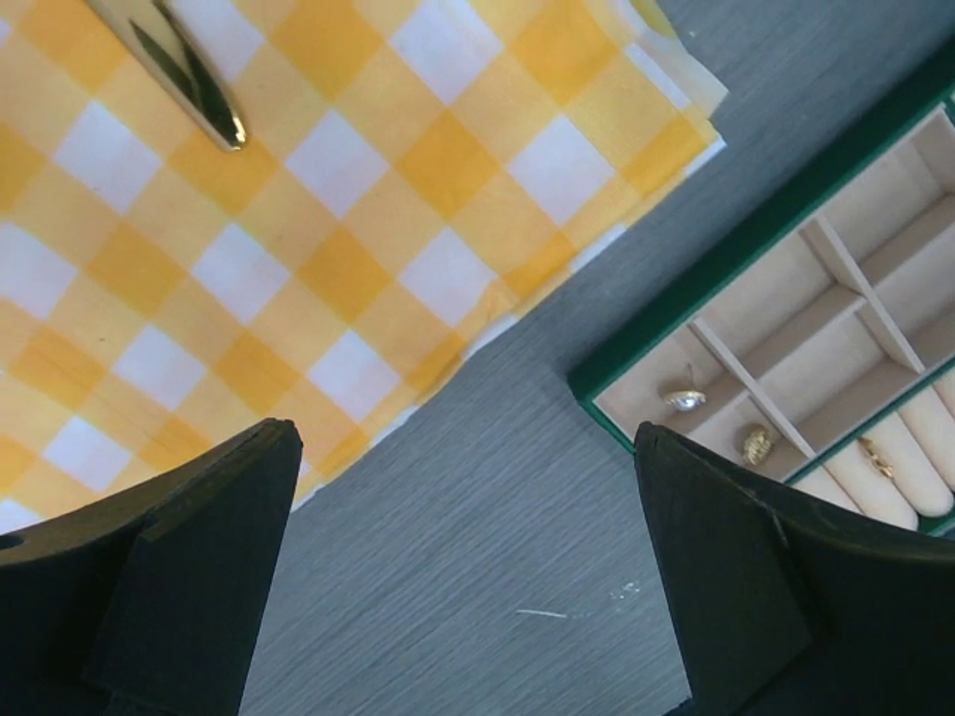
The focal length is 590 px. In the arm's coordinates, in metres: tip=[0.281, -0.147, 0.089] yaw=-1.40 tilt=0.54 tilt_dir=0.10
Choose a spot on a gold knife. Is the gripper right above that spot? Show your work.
Gold knife: pixel (146, 26)
Going straight down, the gripper lands at: (459, 355)
Offset right in the image ≈ -0.092 m
Offset up in the image ≈ 0.103 m
Image right, in the arm's axes = (cos(yaw), sin(yaw)) = (cos(-1.40), sin(-1.40)) = (0.170, -0.985)
Image up, in the arm's axes = (-sin(yaw), cos(yaw)) = (0.985, 0.170)
Move = offset right × image right + offset up × image up = -0.092 × (0.170, -0.985) + 0.103 × (0.985, 0.170) = (0.086, 0.108) m
Target = tip + move = (0.281, -0.147) + (0.086, 0.108) = (0.367, -0.039) m
Distance to move = √(0.086² + 0.108²) = 0.138 m
Lined up (within 0.02 m)? 0.138 ≥ 0.02, so no
